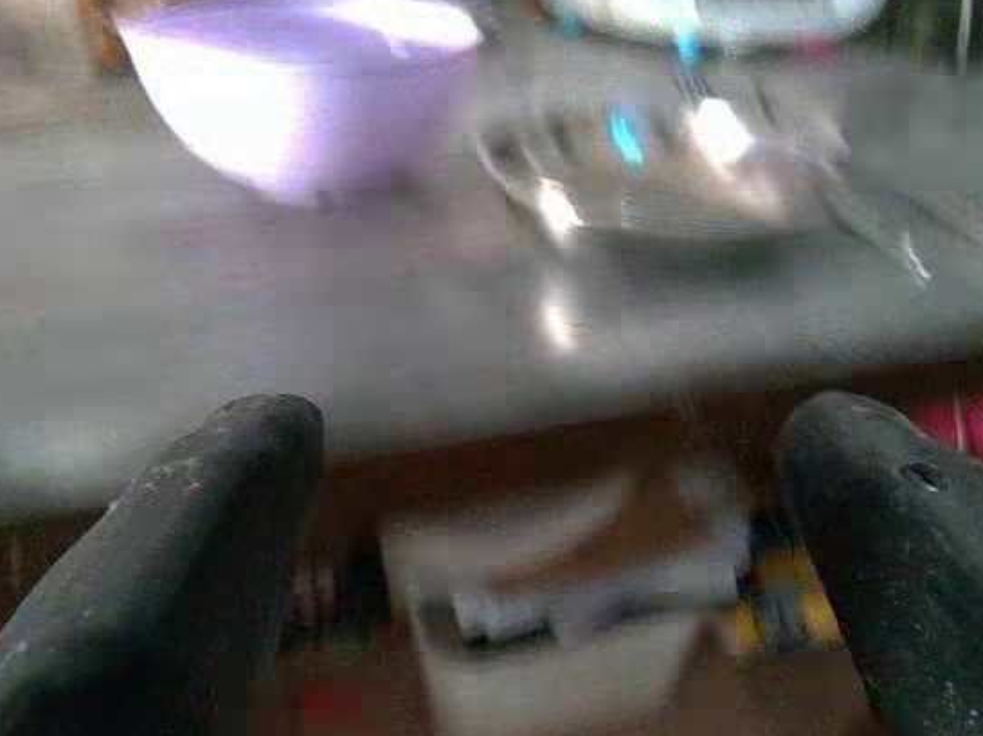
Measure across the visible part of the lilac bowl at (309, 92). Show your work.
True span: about 10.5 cm
Edges: (161, 114), (471, 70)
Apparent span = sqrt((471 - 161)^2 + (114 - 70)^2) = 313 px
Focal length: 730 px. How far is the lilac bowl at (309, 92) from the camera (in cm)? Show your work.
Depth = focal length * true span / apparent span = 730 * 10.5 / 313 = 24.5 cm
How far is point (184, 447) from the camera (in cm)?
7.7
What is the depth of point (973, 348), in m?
0.220
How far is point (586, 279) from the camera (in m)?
0.231
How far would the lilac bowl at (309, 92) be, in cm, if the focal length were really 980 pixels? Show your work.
Depth = focal length * true span / apparent span = 980 * 10.5 / 313 = 32.9 cm
